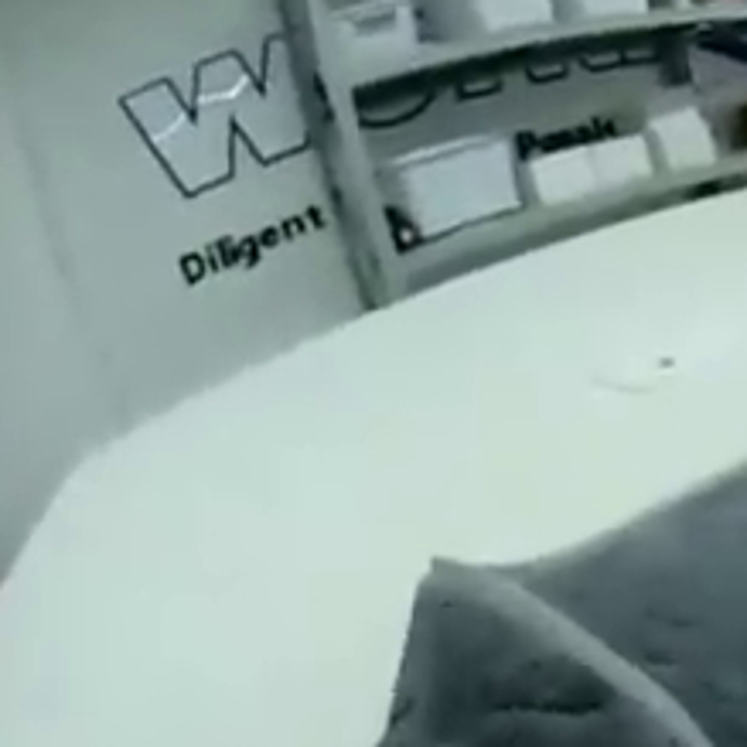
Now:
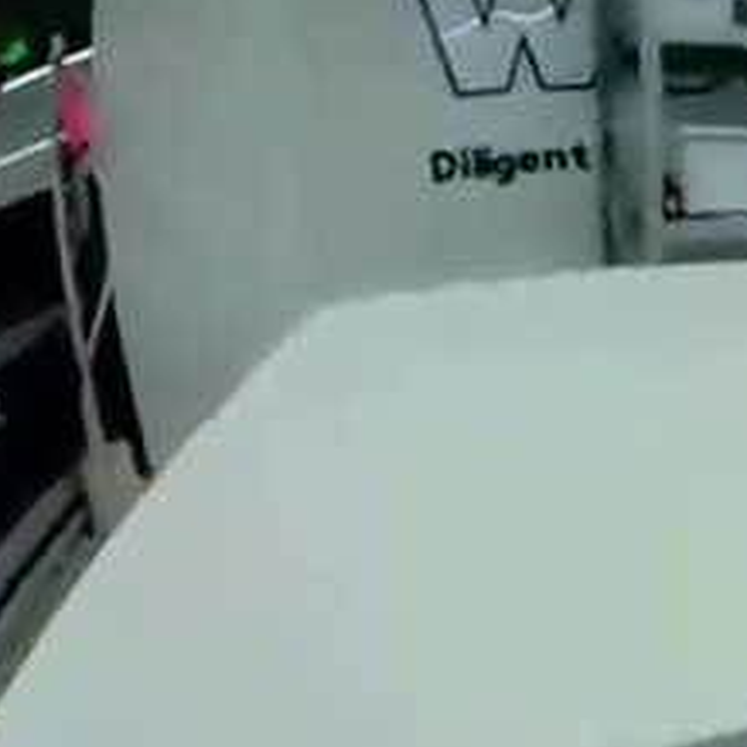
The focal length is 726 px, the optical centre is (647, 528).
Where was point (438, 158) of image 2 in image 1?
[186, 261]
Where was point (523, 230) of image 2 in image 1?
[285, 301]
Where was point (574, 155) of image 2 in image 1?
[309, 216]
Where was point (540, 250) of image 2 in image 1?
[306, 315]
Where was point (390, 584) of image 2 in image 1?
[77, 689]
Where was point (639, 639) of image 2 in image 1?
[190, 681]
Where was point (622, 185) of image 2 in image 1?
[358, 231]
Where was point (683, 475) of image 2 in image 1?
[263, 541]
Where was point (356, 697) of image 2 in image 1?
out of view
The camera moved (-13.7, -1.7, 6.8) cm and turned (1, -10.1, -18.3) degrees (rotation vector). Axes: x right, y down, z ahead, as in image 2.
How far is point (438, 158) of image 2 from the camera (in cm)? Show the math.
Same point in image 1: (186, 261)
Lens distortion: too large to triangulate
Estimated depth ≈ 205.7 cm
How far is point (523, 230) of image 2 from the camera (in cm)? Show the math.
Same point in image 1: (285, 301)
Lens distortion: too large to triangulate
Estimated depth ≈ 224.9 cm
